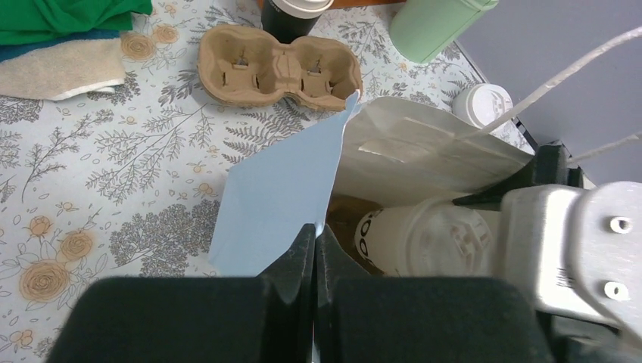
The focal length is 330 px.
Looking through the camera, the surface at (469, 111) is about 554 mm away.
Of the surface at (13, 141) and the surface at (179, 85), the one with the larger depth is the surface at (179, 85).
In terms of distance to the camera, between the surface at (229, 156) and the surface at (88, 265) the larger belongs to the surface at (229, 156).
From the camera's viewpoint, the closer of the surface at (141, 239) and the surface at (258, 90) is the surface at (141, 239).
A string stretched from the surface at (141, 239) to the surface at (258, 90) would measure 236 mm.
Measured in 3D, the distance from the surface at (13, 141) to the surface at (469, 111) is 621 mm.
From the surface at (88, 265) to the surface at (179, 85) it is 237 mm.
